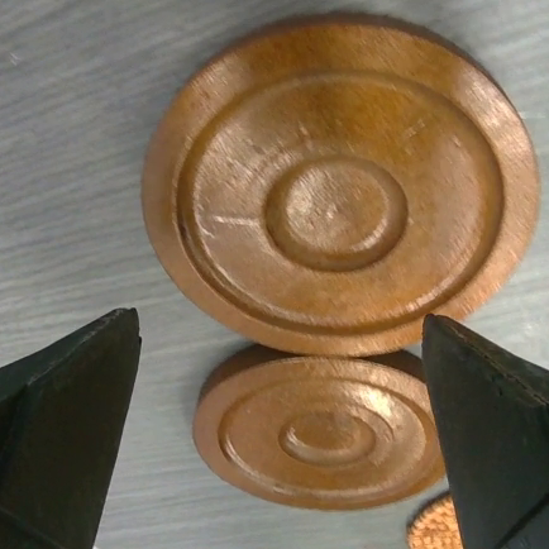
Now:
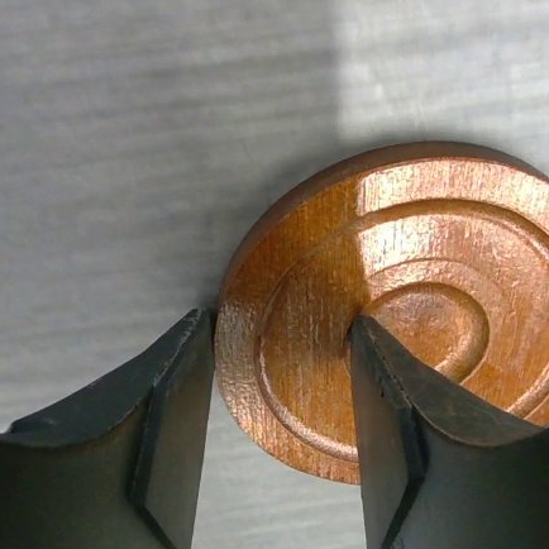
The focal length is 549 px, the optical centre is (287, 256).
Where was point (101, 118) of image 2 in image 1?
out of view
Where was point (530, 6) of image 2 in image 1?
out of view
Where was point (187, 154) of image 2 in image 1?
out of view
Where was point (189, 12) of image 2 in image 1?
out of view
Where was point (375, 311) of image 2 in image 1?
moved
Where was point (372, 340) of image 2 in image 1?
on the gripper
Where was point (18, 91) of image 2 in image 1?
out of view
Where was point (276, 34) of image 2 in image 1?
out of view
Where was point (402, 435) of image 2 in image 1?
on the gripper
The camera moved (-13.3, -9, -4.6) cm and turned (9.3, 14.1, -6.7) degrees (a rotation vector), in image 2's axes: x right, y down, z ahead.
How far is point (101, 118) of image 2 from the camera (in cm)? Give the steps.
In image 1: out of view, so can't triangulate
Estimated depth ≈ 12.2 cm
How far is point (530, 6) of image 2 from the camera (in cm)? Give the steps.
In image 1: out of view, so can't triangulate
Estimated depth ≈ 11.7 cm
